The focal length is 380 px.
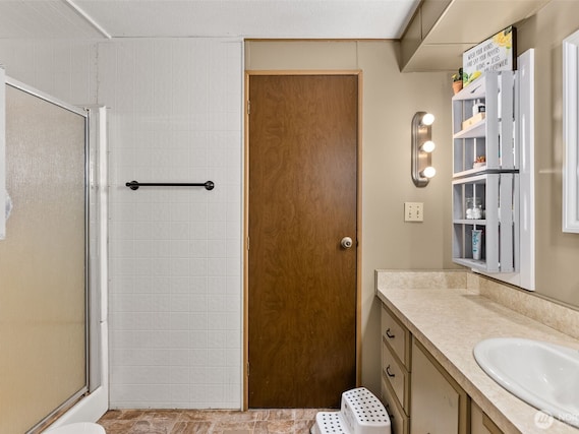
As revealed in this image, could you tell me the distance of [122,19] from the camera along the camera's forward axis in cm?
208

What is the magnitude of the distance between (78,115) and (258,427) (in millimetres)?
1999

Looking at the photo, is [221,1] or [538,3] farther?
[221,1]

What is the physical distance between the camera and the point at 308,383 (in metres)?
2.26

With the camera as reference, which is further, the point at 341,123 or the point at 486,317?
the point at 341,123

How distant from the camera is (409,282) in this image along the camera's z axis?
85.8 inches

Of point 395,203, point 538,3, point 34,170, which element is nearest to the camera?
point 538,3

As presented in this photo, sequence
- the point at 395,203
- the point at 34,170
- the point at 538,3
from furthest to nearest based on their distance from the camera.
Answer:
the point at 395,203 → the point at 34,170 → the point at 538,3

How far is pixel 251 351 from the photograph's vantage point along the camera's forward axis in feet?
7.48

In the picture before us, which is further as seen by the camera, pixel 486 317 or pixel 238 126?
pixel 238 126

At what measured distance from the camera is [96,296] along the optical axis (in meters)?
2.23

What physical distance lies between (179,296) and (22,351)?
0.79 metres

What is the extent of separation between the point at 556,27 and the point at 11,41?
106 inches

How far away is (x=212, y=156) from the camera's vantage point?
2285 mm

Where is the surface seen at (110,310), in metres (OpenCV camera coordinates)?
(-1.07, 0.56, 2.31)

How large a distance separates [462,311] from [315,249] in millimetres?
888

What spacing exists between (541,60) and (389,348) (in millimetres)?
1487

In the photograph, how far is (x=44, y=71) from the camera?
2.26 meters

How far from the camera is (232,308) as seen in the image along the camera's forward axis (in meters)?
2.28

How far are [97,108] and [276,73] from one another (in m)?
1.07

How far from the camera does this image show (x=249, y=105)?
2.28 metres

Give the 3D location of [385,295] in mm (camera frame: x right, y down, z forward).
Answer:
(523, 427, 2044)

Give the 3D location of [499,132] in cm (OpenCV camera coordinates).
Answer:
(92, -37, 163)
